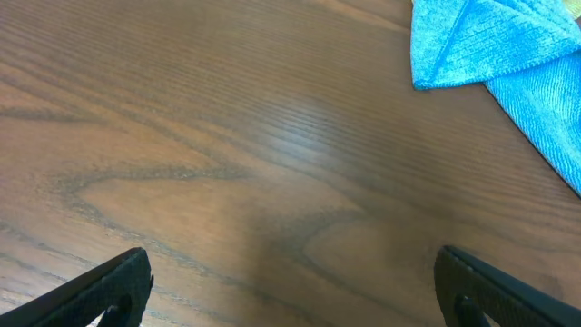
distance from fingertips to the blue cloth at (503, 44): 26.7 cm
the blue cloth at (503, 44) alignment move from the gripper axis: 17.8 cm right, 6.0 cm up
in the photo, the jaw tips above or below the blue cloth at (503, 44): below
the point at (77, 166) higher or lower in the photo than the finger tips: higher
